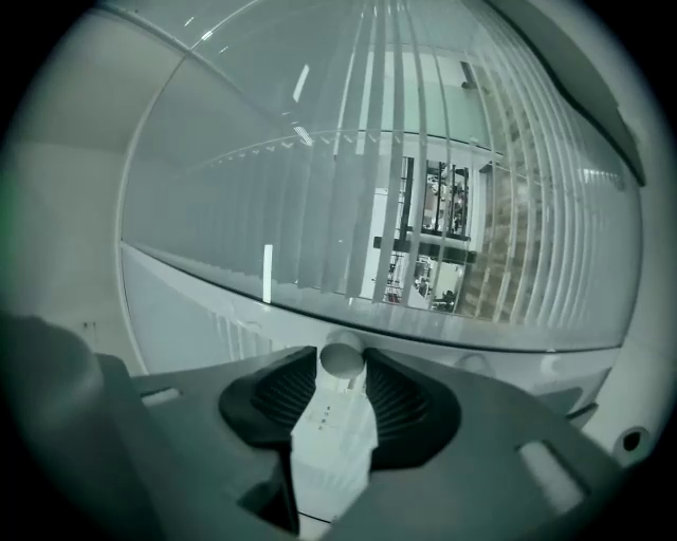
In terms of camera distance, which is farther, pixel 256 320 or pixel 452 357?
pixel 256 320

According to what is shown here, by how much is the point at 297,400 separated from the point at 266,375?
0.122 feet

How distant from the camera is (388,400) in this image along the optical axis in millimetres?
69

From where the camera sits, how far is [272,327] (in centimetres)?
13.4

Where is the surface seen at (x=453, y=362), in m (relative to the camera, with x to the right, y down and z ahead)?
(0.092, 0.076, 0.102)

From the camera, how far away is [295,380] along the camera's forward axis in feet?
0.247

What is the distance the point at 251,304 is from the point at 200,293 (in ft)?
0.301

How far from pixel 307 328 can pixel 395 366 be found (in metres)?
0.076

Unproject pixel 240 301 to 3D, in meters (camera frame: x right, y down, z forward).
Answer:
(-0.098, 0.032, 0.141)

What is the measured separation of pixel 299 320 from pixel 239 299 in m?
0.070

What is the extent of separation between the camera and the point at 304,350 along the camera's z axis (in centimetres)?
9.0

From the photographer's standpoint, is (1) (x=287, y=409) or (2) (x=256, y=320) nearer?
(1) (x=287, y=409)

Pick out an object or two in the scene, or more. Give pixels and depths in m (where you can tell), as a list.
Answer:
- slats (444, 211)
- white blind control knob (341, 358): 0.104 m

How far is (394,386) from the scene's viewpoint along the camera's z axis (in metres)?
0.066

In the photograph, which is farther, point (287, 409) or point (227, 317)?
point (227, 317)

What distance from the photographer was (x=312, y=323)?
12.1 centimetres

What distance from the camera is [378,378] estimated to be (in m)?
0.081

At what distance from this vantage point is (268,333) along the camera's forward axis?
137mm
